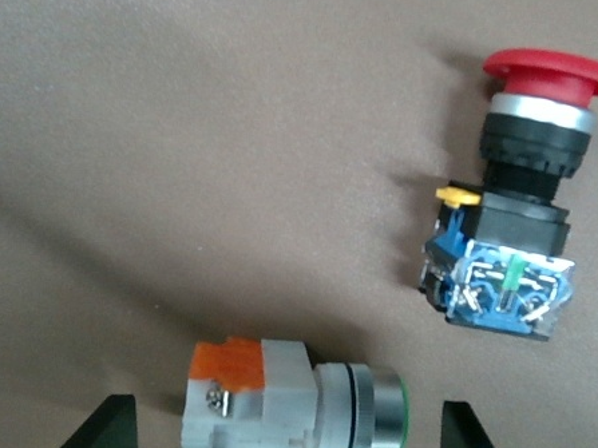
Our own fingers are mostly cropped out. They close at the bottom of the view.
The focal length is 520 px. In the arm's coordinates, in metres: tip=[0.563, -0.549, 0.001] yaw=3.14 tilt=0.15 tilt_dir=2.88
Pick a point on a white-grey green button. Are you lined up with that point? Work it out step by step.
White-grey green button: pixel (285, 419)
Going straight down, the gripper lands at: (290, 430)
Error right in the image ~ -0.003 m
Error up in the image ~ 0.018 m
Image right, in the arm's axes = (cos(yaw), sin(yaw)) = (cos(3.14), sin(3.14)) = (-1.000, 0.002)
Image up, in the arm's axes = (-sin(yaw), cos(yaw)) = (-0.002, -1.000)
Move = error right * image right + error up * image up = -0.003 * (-1.000, 0.002) + 0.018 * (-0.002, -1.000) = (0.003, -0.018) m
Target = tip + move = (0.563, -0.549) + (0.003, -0.018) = (0.566, -0.567) m
Distance to move = sqrt(0.003**2 + (-0.018)**2) = 0.018 m
Lined up (within 0.02 m)? 0.018 < 0.02, so yes
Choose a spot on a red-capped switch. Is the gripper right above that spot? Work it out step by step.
Red-capped switch: pixel (519, 222)
Going straight down, the gripper lands at: (290, 430)
Error right in the image ~ 0.062 m
Error up in the image ~ 0.066 m
Image right, in the arm's axes = (cos(yaw), sin(yaw)) = (cos(3.14), sin(3.14)) = (-1.000, 0.002)
Image up, in the arm's axes = (-sin(yaw), cos(yaw)) = (-0.002, -1.000)
Move = error right * image right + error up * image up = 0.062 * (-1.000, 0.002) + 0.066 * (-0.002, -1.000) = (-0.062, -0.066) m
Target = tip + move = (0.563, -0.549) + (-0.062, -0.066) = (0.501, -0.615) m
Distance to move = sqrt((-0.062)**2 + (-0.066)**2) = 0.091 m
Lined up (within 0.02 m)? 0.091 >= 0.02, so no
